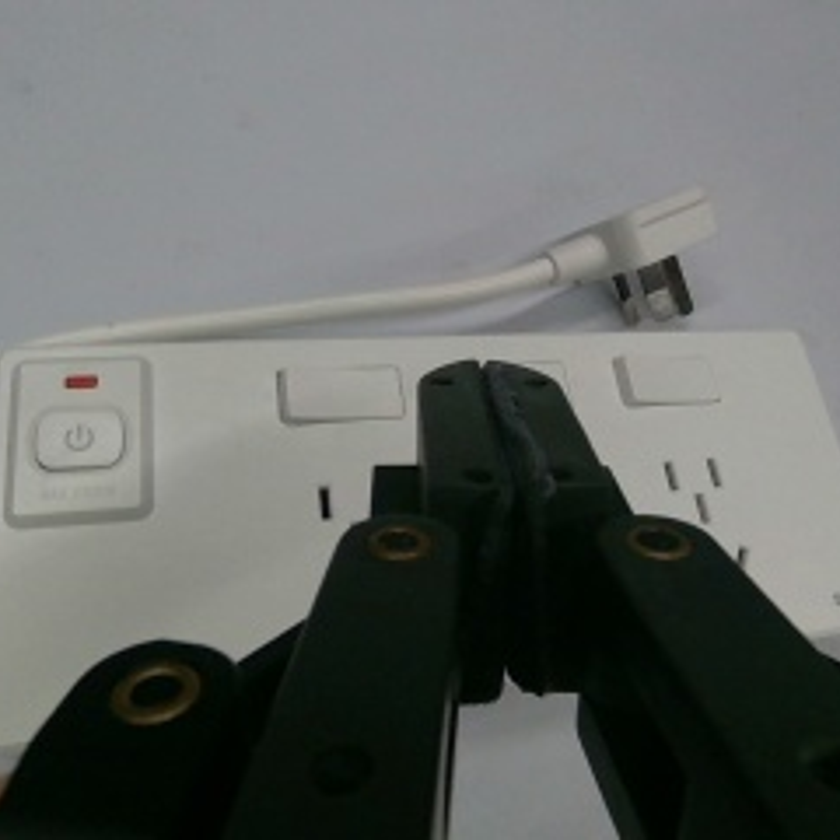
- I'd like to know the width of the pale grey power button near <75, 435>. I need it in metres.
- 0.012 m
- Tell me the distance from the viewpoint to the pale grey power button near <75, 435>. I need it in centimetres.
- 16.3 cm
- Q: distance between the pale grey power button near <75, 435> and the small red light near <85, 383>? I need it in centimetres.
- 1.3 cm
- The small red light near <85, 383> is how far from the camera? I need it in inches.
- 6.6 in
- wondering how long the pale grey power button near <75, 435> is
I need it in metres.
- 0.018 m
